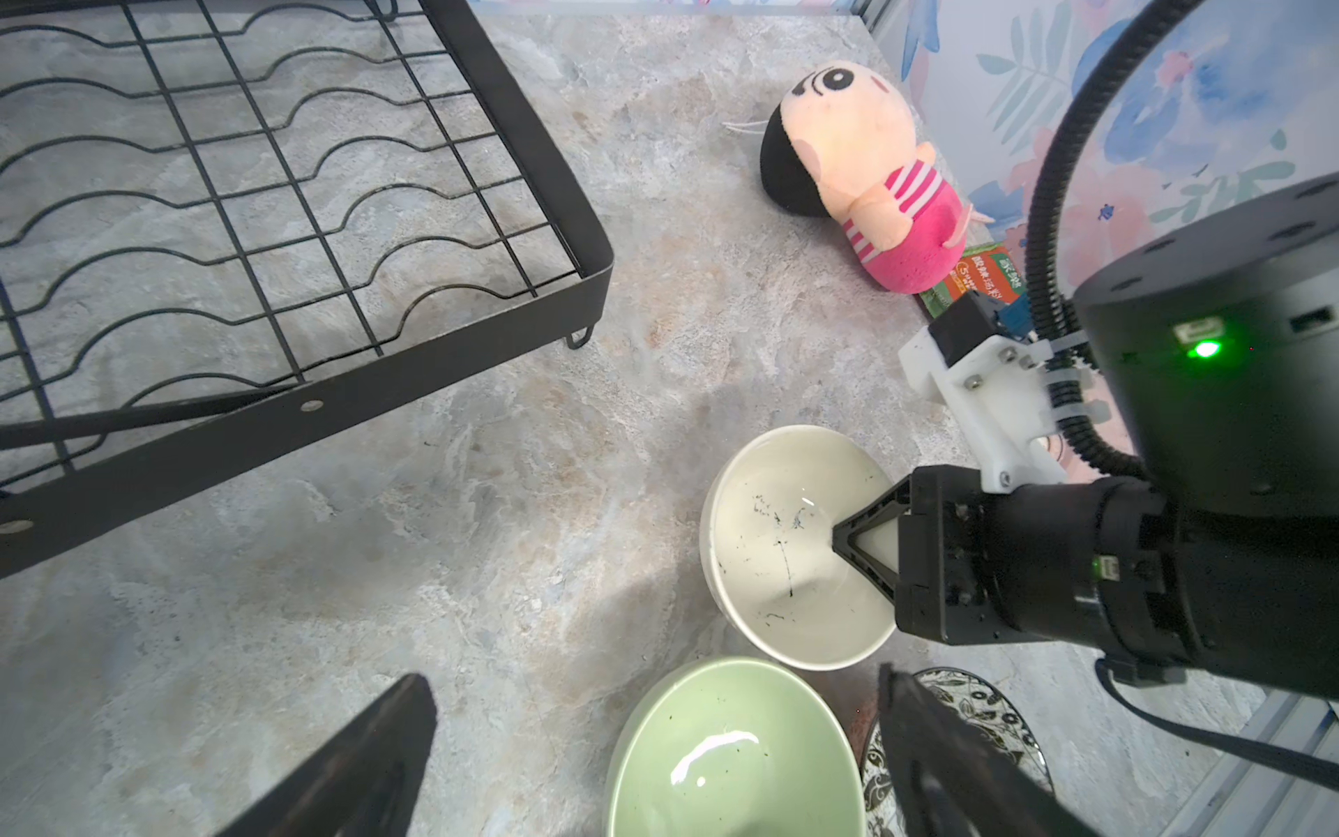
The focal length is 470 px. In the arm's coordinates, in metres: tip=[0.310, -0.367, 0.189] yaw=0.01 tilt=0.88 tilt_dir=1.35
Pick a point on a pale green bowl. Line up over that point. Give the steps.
Pale green bowl: at (724, 755)
Where the gripper would land: (573, 649)
Gap right in the image ≈ 0.081 m
Gap up in the image ≈ -0.048 m
Image right, in the arm's axes = (cos(yaw), sin(yaw)) = (cos(0.01), sin(0.01)) = (1.000, 0.010)
Image up, in the arm's axes = (-sin(yaw), cos(yaw)) = (-0.010, 1.000)
Move = gap right × image right + gap up × image up = 0.081 × (1.000, 0.010) + (-0.048) × (-0.010, 1.000) = (0.081, -0.047) m
New position = tip + move = (0.310, -0.367) + (0.081, -0.047) = (0.391, -0.414) m
Length of the move = √(0.081² + (-0.047)²) = 0.094 m
Already lined up (within 0.02 m)? 0.094 ≥ 0.02, so no
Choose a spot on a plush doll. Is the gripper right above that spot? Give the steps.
Plush doll: at (855, 180)
Where the gripper would land: (573, 649)
Gap right in the image ≈ 0.174 m
Gap up in the image ≈ 0.288 m
Image right, in the arm's axes = (cos(yaw), sin(yaw)) = (cos(0.01), sin(0.01)) = (1.000, 0.010)
Image up, in the arm's axes = (-sin(yaw), cos(yaw)) = (-0.010, 1.000)
Move = gap right × image right + gap up × image up = 0.174 × (1.000, 0.010) + 0.288 × (-0.010, 1.000) = (0.171, 0.290) m
New position = tip + move = (0.310, -0.367) + (0.171, 0.290) = (0.481, -0.077) m
Length of the move = √(0.171² + 0.290²) = 0.337 m
Lined up (within 0.02 m)? 0.337 ≥ 0.02, so no
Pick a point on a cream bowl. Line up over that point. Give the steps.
Cream bowl: at (777, 543)
Where the gripper would land: (573, 649)
Gap right in the image ≈ 0.121 m
Gap up in the image ≈ 0.055 m
Image right, in the arm's axes = (cos(yaw), sin(yaw)) = (cos(0.01), sin(0.01)) = (1.000, 0.010)
Image up, in the arm's axes = (-sin(yaw), cos(yaw)) = (-0.010, 1.000)
Move = gap right × image right + gap up × image up = 0.121 × (1.000, 0.010) + 0.055 × (-0.010, 1.000) = (0.120, 0.056) m
New position = tip + move = (0.310, -0.367) + (0.120, 0.056) = (0.430, -0.311) m
Length of the move = √(0.120² + 0.056²) = 0.132 m
Already lined up (within 0.02 m)? 0.132 ≥ 0.02, so no
